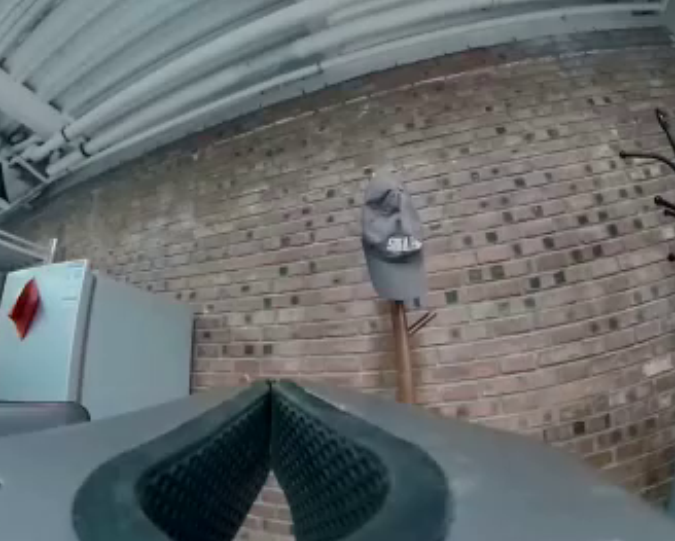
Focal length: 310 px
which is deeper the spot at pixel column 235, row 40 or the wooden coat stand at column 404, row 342 spot at pixel column 235, row 40
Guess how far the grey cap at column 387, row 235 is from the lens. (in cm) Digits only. 64.3
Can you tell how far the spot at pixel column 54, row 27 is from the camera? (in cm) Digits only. 91.9
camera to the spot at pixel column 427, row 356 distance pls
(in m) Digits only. 0.996
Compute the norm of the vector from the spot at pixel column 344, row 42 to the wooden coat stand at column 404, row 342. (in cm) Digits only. 121.1
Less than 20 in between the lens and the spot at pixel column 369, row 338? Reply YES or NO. NO
